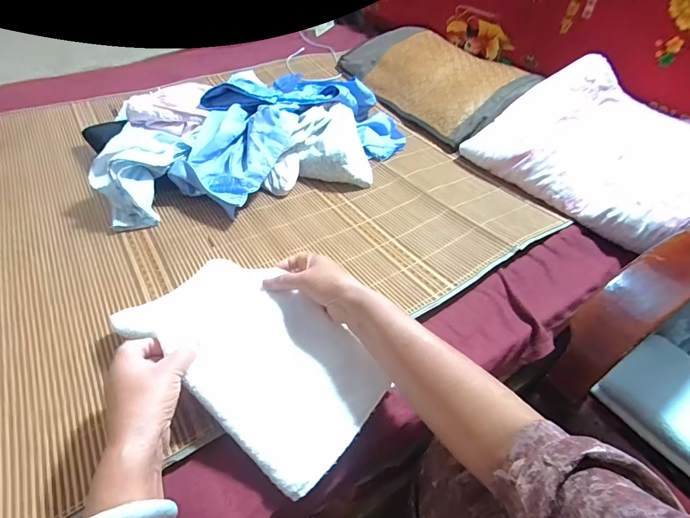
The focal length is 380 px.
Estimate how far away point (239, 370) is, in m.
0.405
